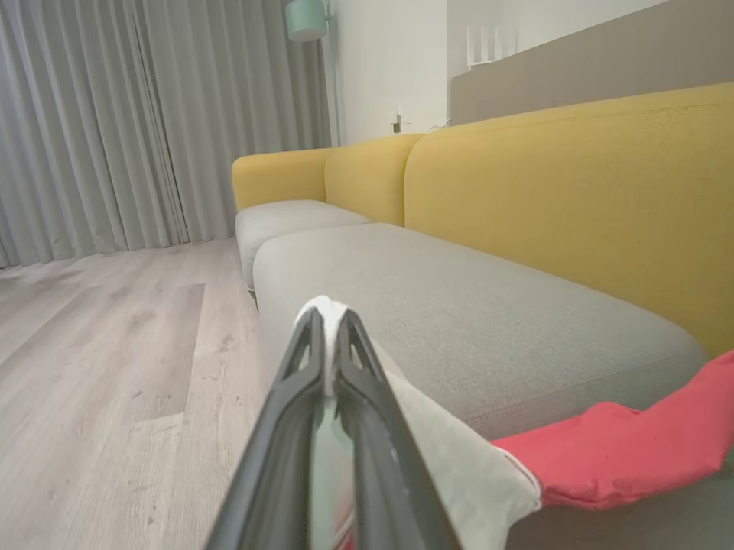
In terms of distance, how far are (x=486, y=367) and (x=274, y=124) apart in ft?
10.485

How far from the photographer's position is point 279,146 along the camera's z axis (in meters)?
3.242

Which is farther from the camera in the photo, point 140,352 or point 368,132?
point 368,132

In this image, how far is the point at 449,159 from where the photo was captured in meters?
1.182

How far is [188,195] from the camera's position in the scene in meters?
3.090

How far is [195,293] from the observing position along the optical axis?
1.848 m

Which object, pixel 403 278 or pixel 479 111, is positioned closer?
pixel 403 278

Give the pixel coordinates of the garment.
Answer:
(634, 450)

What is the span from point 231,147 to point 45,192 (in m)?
1.528

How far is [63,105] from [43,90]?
16.8 cm

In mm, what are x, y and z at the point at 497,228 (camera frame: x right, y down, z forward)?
(335, -119, 1009)

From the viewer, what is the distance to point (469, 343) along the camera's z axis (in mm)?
509

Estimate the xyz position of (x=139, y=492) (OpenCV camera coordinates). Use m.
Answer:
(-0.469, 0.452, 0.697)

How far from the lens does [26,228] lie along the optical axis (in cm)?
273.0

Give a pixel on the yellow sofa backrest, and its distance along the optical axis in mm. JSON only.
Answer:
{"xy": [604, 190], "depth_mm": 723}

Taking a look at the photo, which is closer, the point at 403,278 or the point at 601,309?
the point at 601,309

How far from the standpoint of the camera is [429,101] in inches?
70.94

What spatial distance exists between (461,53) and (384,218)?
73.4cm

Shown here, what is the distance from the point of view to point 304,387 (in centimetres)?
7.5
